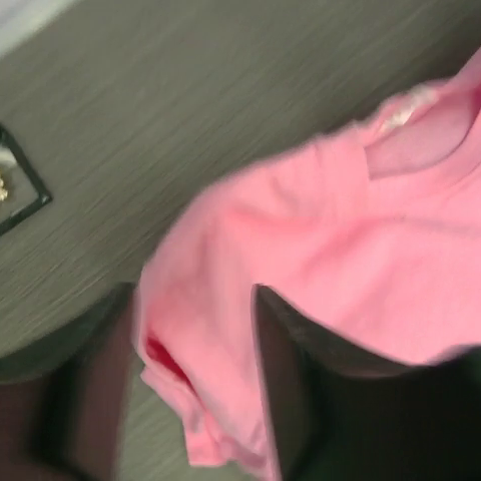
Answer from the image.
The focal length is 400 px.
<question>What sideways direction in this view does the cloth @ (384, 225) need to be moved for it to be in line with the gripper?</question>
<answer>left</answer>
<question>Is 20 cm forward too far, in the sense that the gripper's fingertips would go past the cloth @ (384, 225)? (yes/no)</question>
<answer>Yes.</answer>
